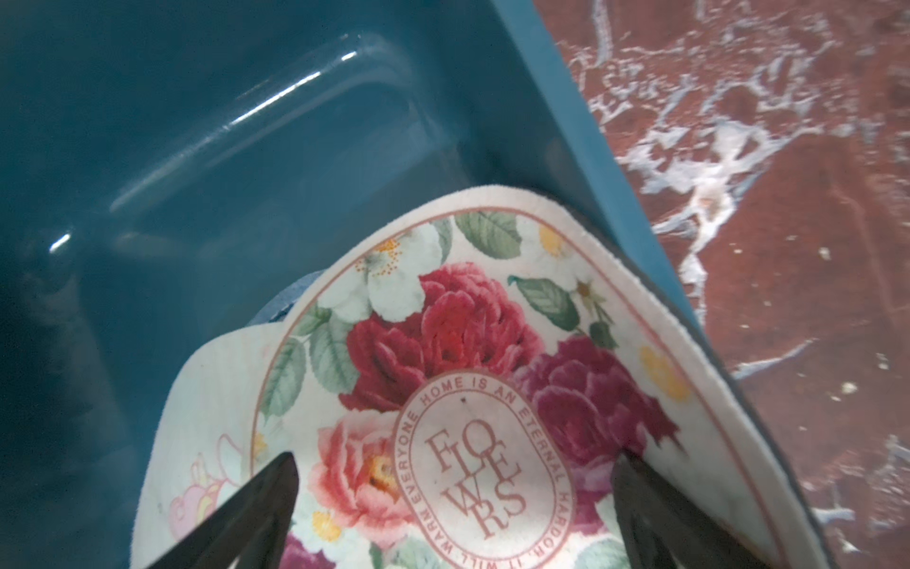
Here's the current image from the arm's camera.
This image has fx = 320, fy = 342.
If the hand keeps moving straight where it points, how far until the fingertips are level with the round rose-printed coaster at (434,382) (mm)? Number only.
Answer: 15
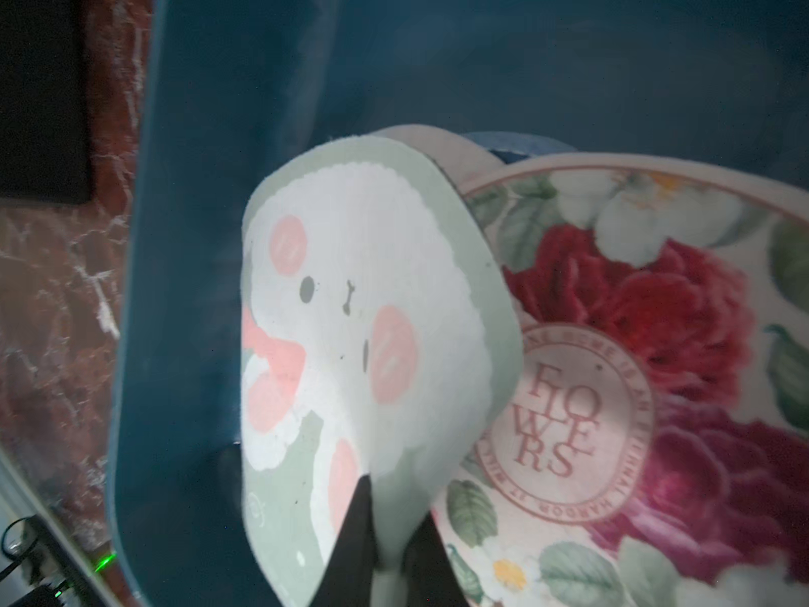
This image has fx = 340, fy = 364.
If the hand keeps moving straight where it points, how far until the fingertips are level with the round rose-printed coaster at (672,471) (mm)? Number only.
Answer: 9
